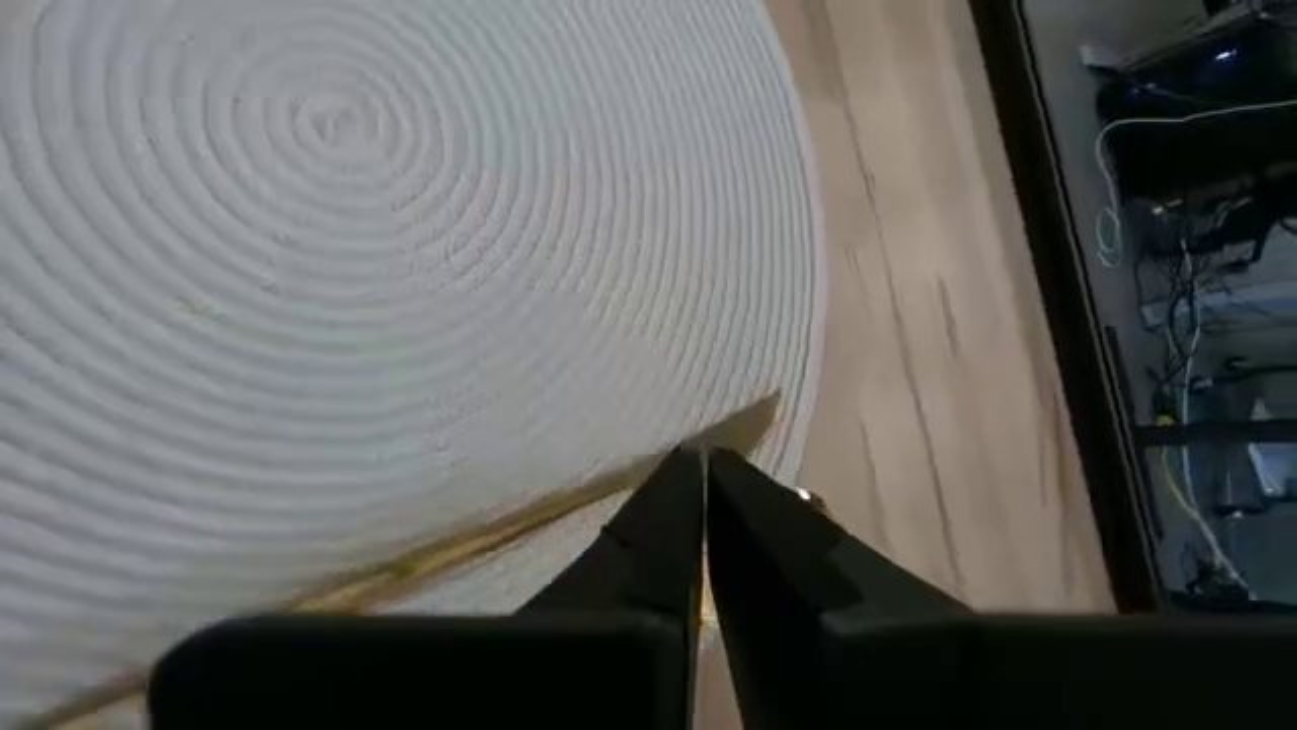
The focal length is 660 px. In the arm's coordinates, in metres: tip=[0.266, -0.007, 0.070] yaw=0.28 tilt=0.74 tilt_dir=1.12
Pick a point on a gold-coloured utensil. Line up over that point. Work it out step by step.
Gold-coloured utensil: at (471, 544)
Spot straight below the gripper: (519, 477)
Error right in the image ≈ -0.012 m
Error up in the image ≈ -0.017 m
Image right, in the arm's axes = (cos(yaw), sin(yaw)) = (cos(0.28), sin(0.28)) = (0.961, 0.276)
Image up, in the arm's axes = (-sin(yaw), cos(yaw)) = (-0.276, 0.961)
Move = error right × image right + error up × image up = -0.012 × (0.961, 0.276) + (-0.017) × (-0.276, 0.961) = (-0.007, -0.020) m
Goal = tip + move = (0.266, -0.007) + (-0.007, -0.020) = (0.259, -0.027) m
Distance to move = √((-0.007)² + (-0.020)²) = 0.021 m
Lined up before the move (within 0.02 m)? 0.021 ≥ 0.02, so no
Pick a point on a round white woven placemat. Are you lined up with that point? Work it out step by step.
Round white woven placemat: at (345, 244)
Spot straight below the gripper: (519, 477)
Error right in the image ≈ -0.049 m
Error up in the image ≈ 0.058 m
Image right, in the arm's axes = (cos(yaw), sin(yaw)) = (cos(0.28), sin(0.28)) = (0.961, 0.276)
Image up, in the arm's axes = (-sin(yaw), cos(yaw)) = (-0.276, 0.961)
Move = error right × image right + error up × image up = -0.049 × (0.961, 0.276) + 0.058 × (-0.276, 0.961) = (-0.063, 0.042) m
Goal = tip + move = (0.266, -0.007) + (-0.063, 0.042) = (0.203, 0.035) m
Distance to move = √((-0.063)² + 0.042²) = 0.076 m
Lined up (within 0.02 m)? 0.076 ≥ 0.02, so no
